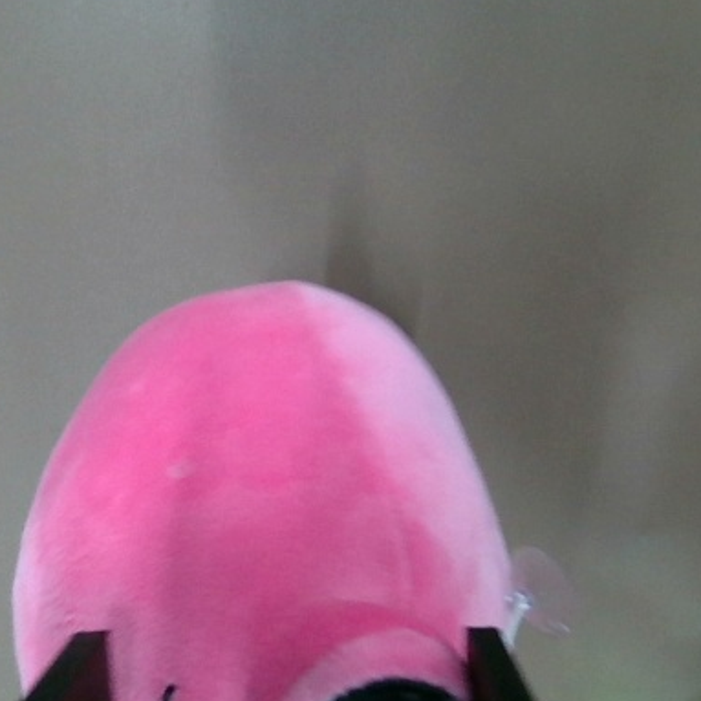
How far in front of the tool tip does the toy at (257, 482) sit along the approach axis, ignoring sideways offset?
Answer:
0.2 in
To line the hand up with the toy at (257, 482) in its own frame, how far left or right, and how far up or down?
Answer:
left 0.3 in; up 1.5 in
